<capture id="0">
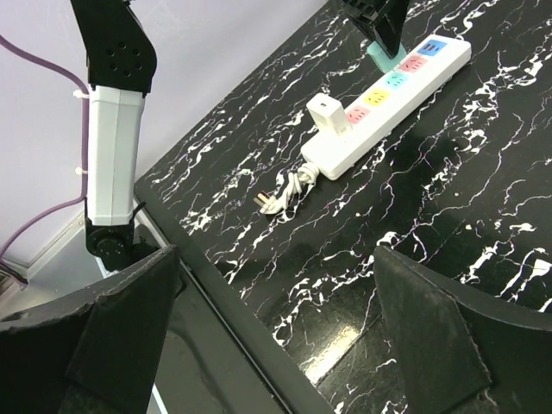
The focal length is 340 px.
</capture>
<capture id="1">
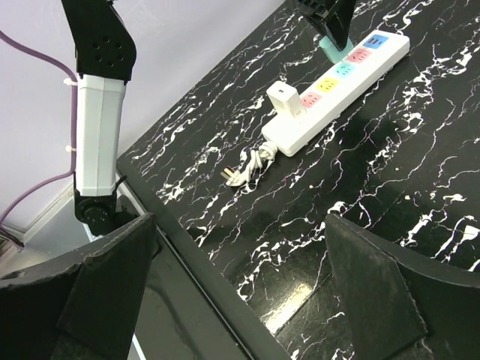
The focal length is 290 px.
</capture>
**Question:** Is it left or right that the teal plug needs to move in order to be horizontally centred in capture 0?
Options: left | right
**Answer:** left

